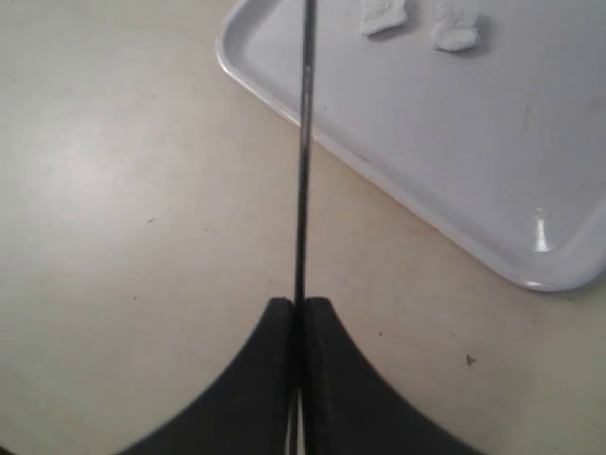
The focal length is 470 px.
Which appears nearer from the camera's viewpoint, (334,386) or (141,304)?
(334,386)

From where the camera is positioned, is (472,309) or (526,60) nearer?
(472,309)

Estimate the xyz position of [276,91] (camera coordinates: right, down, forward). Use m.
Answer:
(-0.016, -0.074, 0.296)

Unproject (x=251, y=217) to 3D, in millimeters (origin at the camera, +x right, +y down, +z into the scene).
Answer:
(-30, 6, 280)

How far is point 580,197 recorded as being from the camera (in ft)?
0.76

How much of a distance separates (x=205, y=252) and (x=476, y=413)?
168 mm

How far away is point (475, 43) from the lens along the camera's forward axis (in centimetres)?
26.2

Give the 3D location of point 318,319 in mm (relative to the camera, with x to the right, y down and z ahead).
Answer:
(4, 24, 102)

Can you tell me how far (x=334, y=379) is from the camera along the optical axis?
80 millimetres

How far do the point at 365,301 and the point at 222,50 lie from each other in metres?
0.19

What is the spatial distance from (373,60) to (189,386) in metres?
0.22

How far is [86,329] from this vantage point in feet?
0.96

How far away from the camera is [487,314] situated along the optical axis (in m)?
0.23

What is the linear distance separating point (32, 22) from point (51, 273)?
0.21m

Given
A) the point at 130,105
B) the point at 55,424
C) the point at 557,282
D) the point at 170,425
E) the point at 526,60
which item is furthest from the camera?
the point at 130,105

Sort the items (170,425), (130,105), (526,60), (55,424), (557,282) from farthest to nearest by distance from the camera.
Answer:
(130,105), (55,424), (526,60), (557,282), (170,425)

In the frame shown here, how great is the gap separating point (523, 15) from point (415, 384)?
0.21m

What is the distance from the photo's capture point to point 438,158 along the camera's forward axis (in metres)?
0.26

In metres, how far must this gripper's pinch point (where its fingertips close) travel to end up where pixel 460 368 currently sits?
0.14

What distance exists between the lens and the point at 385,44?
0.927 ft

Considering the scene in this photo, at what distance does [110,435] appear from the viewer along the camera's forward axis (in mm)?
272

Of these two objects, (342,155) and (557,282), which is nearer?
(557,282)

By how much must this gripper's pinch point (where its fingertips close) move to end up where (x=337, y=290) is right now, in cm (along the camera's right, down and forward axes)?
(2.0, 1.3, 13.5)

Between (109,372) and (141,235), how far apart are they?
83mm

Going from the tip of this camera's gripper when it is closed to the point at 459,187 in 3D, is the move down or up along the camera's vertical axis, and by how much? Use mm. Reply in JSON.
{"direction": "up", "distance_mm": 43}

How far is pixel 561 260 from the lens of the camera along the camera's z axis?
22.6cm

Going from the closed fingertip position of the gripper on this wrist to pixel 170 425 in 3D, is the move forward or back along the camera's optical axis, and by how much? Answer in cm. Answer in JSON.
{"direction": "back", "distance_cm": 5.5}
